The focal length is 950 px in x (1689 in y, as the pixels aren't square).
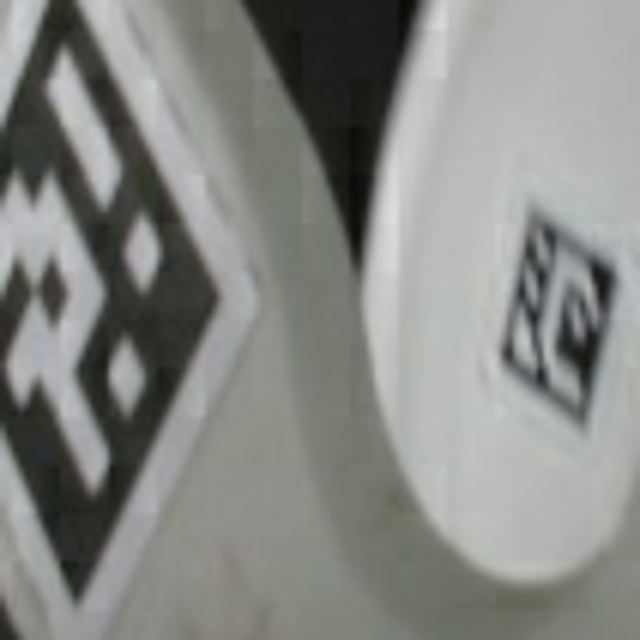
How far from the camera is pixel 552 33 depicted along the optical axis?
0.20 meters

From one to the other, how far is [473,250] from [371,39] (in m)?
0.04

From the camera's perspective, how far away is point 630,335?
194 mm

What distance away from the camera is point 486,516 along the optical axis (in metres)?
0.20

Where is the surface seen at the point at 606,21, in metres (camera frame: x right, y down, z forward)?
(0.059, -0.035, 0.194)

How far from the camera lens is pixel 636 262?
19.4cm

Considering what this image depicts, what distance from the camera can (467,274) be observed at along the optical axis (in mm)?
203

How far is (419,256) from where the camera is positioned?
0.651ft

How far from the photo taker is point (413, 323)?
20.0 centimetres

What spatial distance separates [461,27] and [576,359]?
0.05 m

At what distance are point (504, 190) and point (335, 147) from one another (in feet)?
0.13

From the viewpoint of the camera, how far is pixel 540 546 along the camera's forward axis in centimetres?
20.1

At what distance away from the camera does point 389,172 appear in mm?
194

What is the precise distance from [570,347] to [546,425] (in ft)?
0.04

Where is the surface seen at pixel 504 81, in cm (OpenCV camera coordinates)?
(3.9, -2.9, 20.0)

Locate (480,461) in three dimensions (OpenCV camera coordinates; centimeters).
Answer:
(3.5, 1.7, 20.4)
